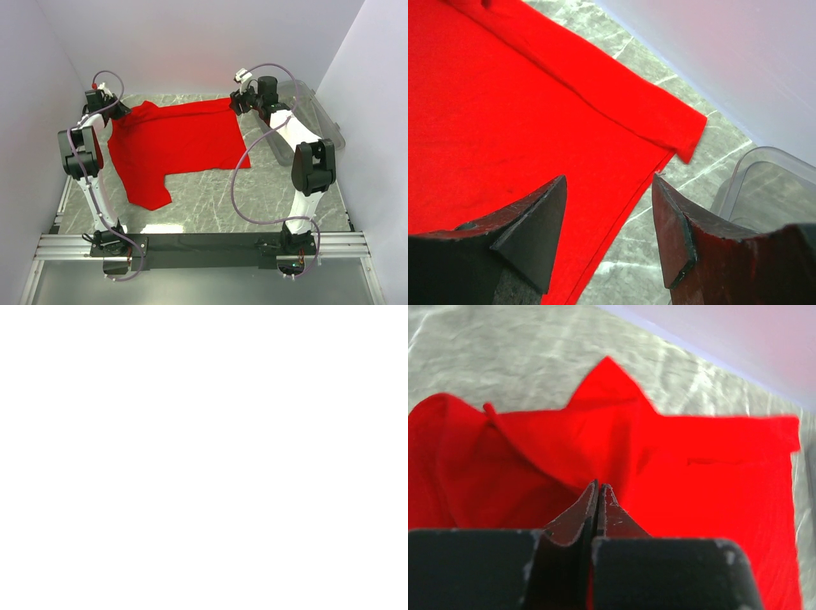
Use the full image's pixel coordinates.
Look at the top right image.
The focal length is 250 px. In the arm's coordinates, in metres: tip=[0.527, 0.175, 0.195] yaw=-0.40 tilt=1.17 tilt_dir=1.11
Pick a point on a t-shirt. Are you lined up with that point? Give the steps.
T-shirt: at (504, 95)
Going straight down, the gripper lands at: (596, 205)
Error right in the image ~ -0.130 m
Error up in the image ~ 0.146 m
Image right, in the arm's axes = (cos(yaw), sin(yaw)) = (cos(-0.40), sin(-0.40)) = (0.921, -0.389)
Image up, in the arm's axes = (-sin(yaw), cos(yaw)) = (0.389, 0.921)
Move = error right * image right + error up * image up = -0.130 * (0.921, -0.389) + 0.146 * (0.389, 0.921) = (-0.063, 0.185) m
Target = tip + move = (0.527, 0.175) + (-0.063, 0.185) = (0.464, 0.360) m
Distance to move = sqrt((-0.063)**2 + 0.185**2) = 0.195 m
Lined up (within 0.02 m)? 0.195 >= 0.02, so no
